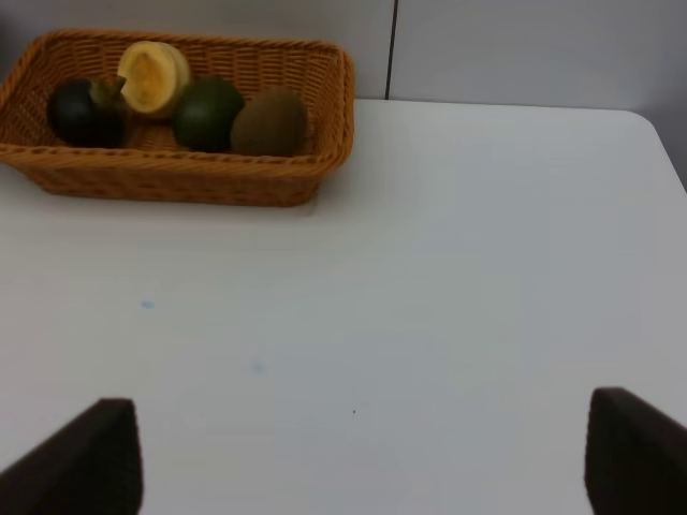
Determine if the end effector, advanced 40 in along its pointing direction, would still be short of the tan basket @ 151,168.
No

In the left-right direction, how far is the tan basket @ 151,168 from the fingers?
Something like 14.5 cm to the left.

